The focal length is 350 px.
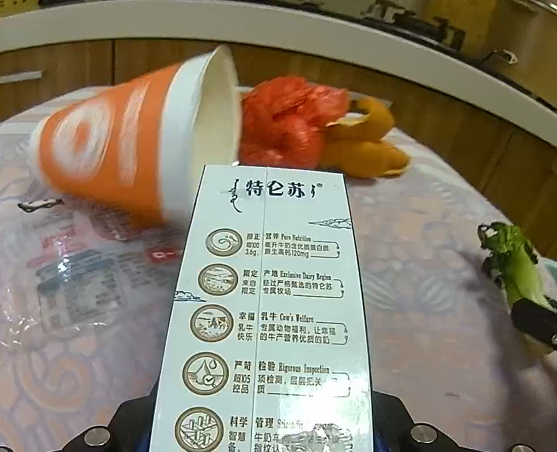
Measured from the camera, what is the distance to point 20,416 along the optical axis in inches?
3.84

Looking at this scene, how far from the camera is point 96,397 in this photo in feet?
0.375

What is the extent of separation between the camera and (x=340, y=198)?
126 mm

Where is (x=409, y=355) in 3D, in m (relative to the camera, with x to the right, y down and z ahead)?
(0.067, 0.063, 0.162)

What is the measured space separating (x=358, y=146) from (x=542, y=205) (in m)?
0.557

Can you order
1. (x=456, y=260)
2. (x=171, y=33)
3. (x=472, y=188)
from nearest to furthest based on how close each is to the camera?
(x=456, y=260), (x=472, y=188), (x=171, y=33)

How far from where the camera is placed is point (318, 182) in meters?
0.131

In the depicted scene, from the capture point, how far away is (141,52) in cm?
39.6

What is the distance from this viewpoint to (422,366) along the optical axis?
0.158 m

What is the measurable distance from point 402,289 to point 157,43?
401 millimetres

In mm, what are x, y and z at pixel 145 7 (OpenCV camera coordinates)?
(-153, -273, 350)

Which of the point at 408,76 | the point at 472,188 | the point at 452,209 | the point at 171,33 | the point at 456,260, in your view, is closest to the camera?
the point at 456,260

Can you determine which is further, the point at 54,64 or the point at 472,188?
the point at 54,64

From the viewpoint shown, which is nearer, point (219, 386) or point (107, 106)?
point (219, 386)

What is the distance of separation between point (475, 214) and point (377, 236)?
4.98 inches

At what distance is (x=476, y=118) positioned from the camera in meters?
0.463

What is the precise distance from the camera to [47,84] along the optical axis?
0.398 m

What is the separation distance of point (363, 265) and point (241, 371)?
0.139 m

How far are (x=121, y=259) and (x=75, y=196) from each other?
0.177 feet

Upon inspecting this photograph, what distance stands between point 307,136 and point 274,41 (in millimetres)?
235

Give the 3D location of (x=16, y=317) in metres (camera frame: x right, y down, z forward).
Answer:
(-0.124, 0.039, 0.130)

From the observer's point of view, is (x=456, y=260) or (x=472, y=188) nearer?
(x=456, y=260)

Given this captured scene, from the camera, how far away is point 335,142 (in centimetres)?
25.4
